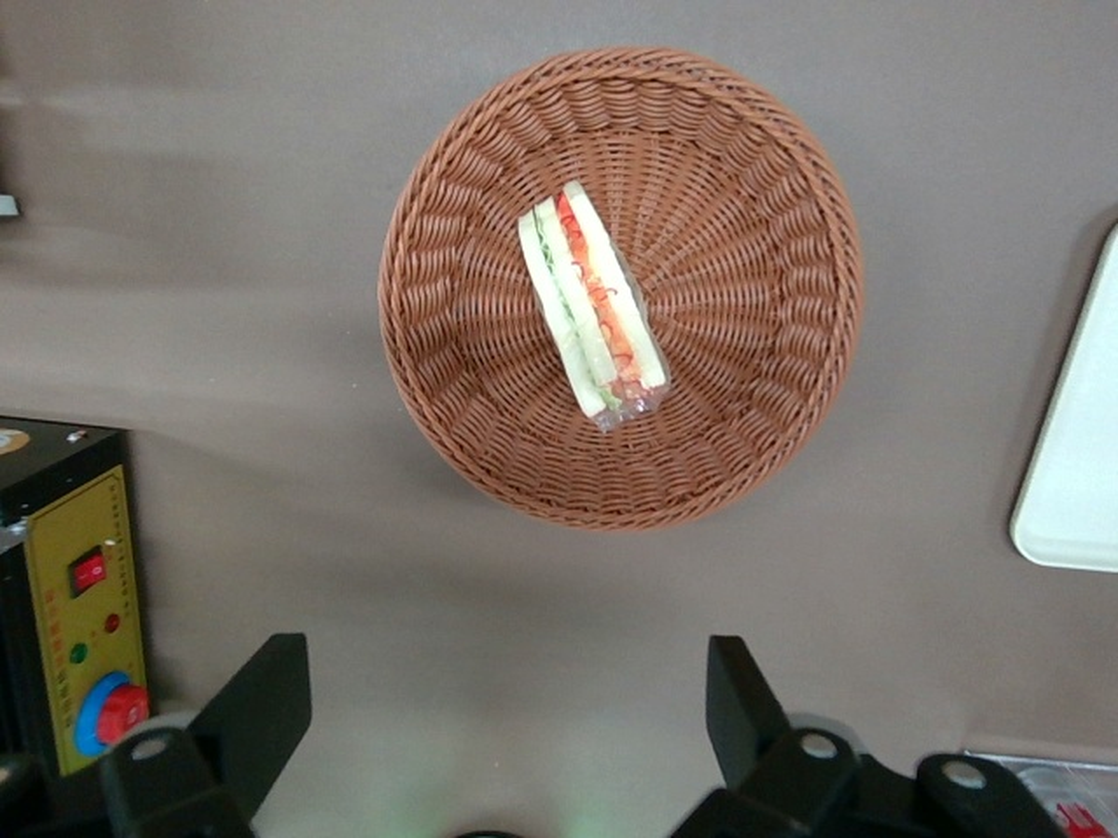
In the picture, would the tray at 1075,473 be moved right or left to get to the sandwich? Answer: left
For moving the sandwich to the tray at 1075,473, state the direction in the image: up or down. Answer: down
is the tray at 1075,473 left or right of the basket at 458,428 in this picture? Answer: right
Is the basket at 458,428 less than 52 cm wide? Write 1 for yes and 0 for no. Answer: 1
